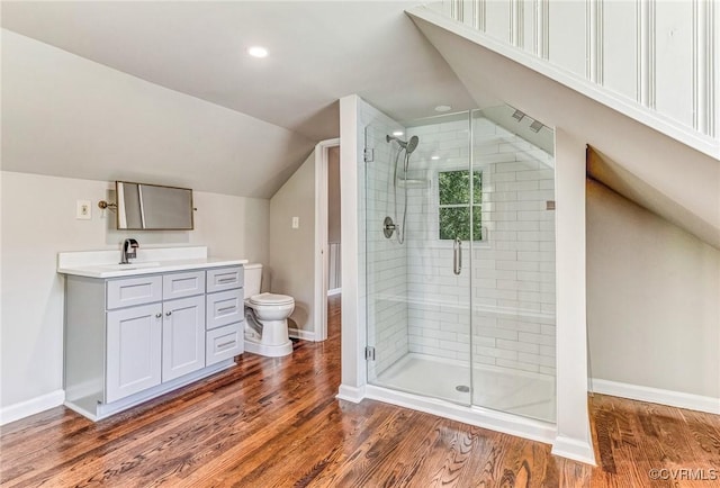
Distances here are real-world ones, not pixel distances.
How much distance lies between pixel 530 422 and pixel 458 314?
105 centimetres

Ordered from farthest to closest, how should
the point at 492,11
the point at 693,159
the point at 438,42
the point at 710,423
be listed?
the point at 710,423 > the point at 438,42 > the point at 492,11 > the point at 693,159

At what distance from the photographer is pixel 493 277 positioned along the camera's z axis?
9.18 feet

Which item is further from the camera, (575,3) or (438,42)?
(438,42)

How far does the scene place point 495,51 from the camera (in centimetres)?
146

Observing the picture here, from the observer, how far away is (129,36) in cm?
174

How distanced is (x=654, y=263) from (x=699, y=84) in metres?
1.72

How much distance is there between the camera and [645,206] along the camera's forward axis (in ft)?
7.77

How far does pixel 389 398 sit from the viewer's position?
246cm

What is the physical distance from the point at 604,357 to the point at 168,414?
2940 mm

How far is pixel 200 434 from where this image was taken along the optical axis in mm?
2043

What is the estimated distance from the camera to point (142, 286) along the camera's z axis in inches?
92.8

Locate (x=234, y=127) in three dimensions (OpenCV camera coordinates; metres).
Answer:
(-1.00, -0.93, 2.92)

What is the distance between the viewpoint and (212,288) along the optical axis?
2.84 m

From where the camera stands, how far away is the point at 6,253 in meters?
2.16

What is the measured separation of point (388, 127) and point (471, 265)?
1.26 m

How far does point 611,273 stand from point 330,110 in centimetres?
233

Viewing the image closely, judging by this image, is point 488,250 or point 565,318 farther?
point 488,250

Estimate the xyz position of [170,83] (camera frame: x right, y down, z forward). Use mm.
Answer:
(-1179, -997, 2287)

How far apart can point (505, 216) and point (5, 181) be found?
322 cm

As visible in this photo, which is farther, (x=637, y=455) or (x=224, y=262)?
(x=224, y=262)

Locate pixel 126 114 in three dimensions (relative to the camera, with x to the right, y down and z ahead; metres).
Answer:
(-1.49, -0.83, 2.34)

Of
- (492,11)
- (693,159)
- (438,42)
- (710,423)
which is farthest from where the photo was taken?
(710,423)
